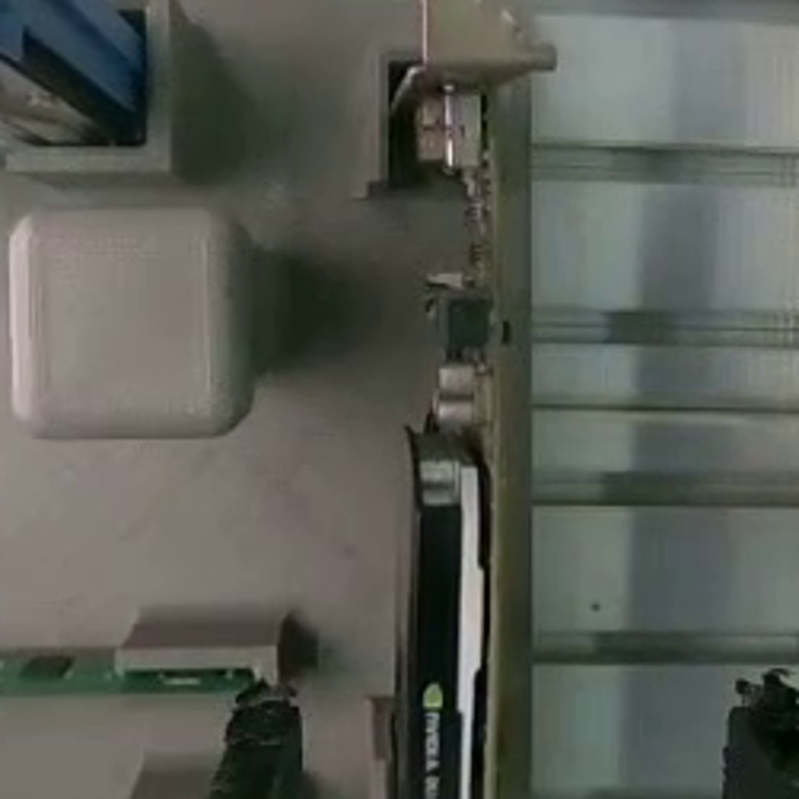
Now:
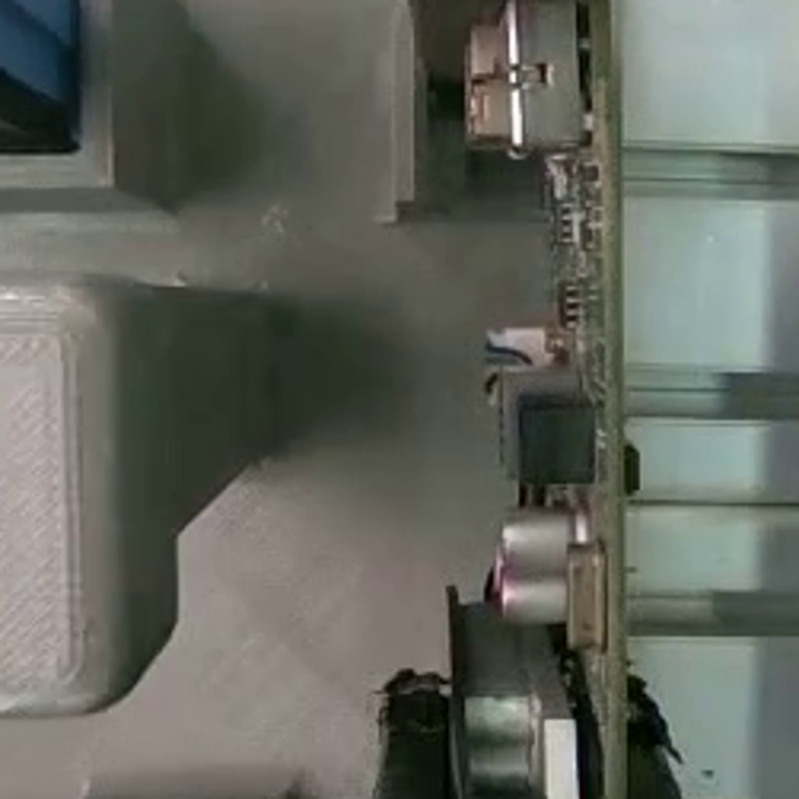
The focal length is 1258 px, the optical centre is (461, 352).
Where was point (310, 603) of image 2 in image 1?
[302, 478]
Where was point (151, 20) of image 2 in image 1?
[191, 53]
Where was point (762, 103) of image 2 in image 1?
[637, 111]
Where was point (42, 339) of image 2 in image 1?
[196, 241]
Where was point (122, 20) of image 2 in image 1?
[176, 56]
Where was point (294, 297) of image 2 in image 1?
[290, 253]
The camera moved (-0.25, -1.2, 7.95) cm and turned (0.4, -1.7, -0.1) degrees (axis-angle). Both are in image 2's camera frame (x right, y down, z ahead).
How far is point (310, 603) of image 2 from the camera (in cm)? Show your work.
Same point in image 1: (302, 478)
Lens distortion: small
With the camera's turn undone = (302, 478) rotated by (-0.4, 1.7, 0.1) degrees = (339, 486)
Shift in y = 486 - 603 = -117 px
Pixels from centre = 486 - 352 = 134 px
Depth = (focal length × move down - pixels from centre × move ahead) / shift = (1258 × (-1.2) - 134 × 7.95) / (-117) = (-1509.6 - 1065.3) / (-117) = -2574.9 / (-117) = 22.0 cm
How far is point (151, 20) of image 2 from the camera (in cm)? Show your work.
Same point in image 1: (191, 53)
Lens distortion: small
With the camera's turn undone = (191, 53) rotated by (-0.4, 1.7, 0.1) degrees = (231, 64)
Shift in x = 231 - 151 = 80 px
Pixels from centre = 231 - 461 = -230 px
Depth = (focal length × move right - pixels from centre × move ahead) / shift = (1258 × (-0.25) - (-230) × 7.95) / 80 = (-314.5 - (-1828.5)) / 80 = 1514 / 80 = 18.9 cm
